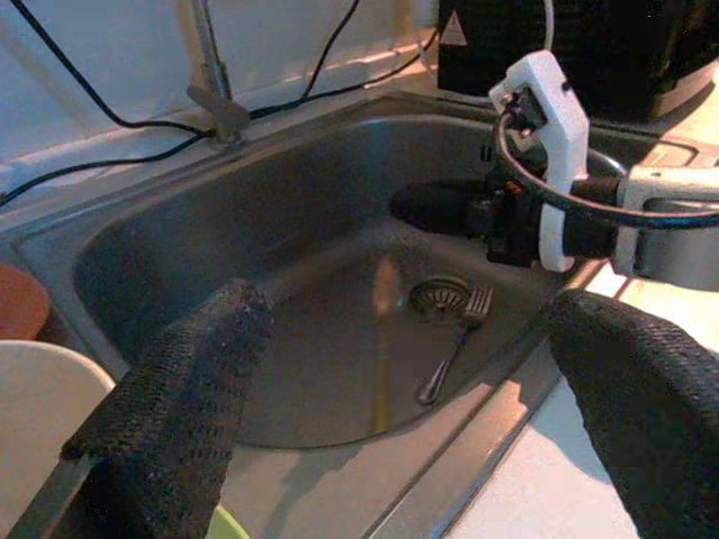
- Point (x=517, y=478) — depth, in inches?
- 8.1 in
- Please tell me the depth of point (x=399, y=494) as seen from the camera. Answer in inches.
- 7.8 in
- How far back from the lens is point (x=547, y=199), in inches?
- 6.9 in
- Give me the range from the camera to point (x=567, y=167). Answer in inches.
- 9.1 in
